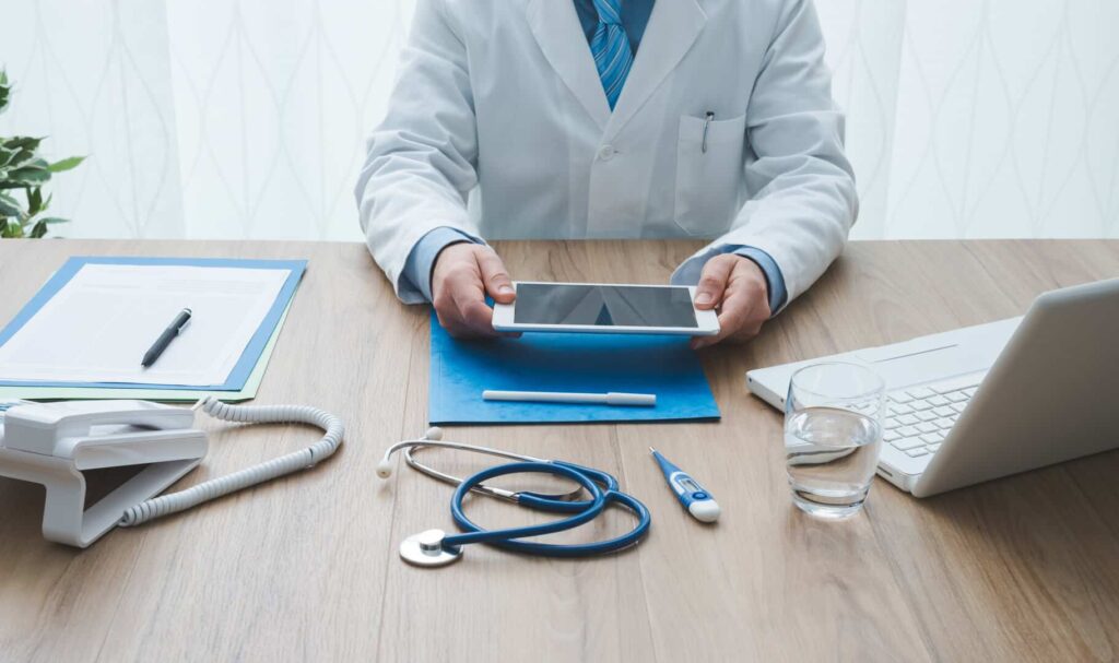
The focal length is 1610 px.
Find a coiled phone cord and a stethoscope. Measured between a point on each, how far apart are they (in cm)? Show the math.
Coiled phone cord: at (249, 472), depth: about 114.3 cm
Stethoscope: at (543, 502), depth: about 112.0 cm
Gap across the image: about 20.9 cm
Depth gap = 114.3 - 112.0 = 2.3 cm
Distance = sqrt(gap across the image^2 + depth gap^2) = sqrt(20.9^2 + 2.3^2) = 21.0 cm
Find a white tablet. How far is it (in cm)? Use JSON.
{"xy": [605, 310], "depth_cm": 134.5}
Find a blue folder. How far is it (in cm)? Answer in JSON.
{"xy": [565, 376], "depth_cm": 130.6}
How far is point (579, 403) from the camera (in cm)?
126.4
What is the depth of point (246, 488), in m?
1.144
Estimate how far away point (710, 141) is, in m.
1.741
